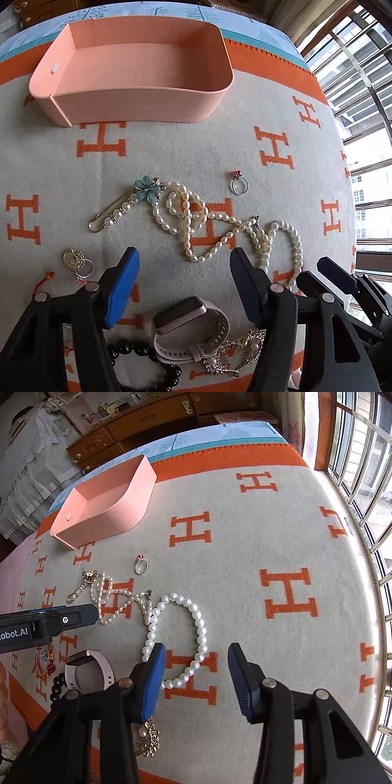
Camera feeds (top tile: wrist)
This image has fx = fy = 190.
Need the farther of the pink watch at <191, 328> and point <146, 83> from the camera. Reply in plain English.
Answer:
Point <146, 83> is deeper.
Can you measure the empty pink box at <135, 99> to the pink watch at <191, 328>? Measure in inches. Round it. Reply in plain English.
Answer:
It comes to 8 in.
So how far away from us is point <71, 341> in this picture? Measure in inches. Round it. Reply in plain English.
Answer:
Around 4 in.
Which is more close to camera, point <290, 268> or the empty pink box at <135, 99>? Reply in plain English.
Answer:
The empty pink box at <135, 99> is closer to the camera.
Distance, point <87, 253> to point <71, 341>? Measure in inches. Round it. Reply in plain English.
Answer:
They're about 4 in apart.
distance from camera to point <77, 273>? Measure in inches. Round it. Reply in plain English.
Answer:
Estimated at 5 in.
